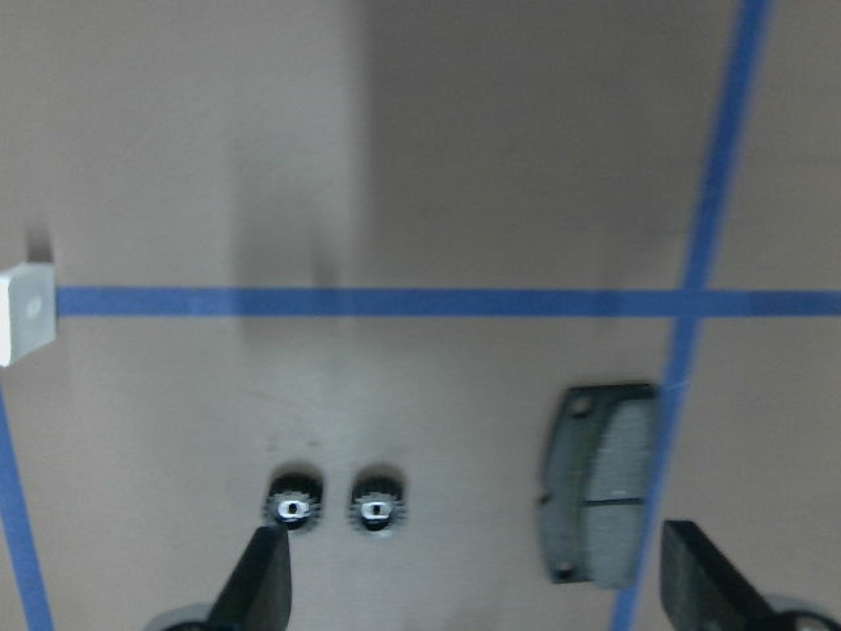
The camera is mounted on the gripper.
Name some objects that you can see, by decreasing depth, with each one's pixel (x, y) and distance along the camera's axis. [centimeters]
gray plastic part: [597, 469]; 22.8 cm
white plastic block: [28, 308]; 18.4 cm

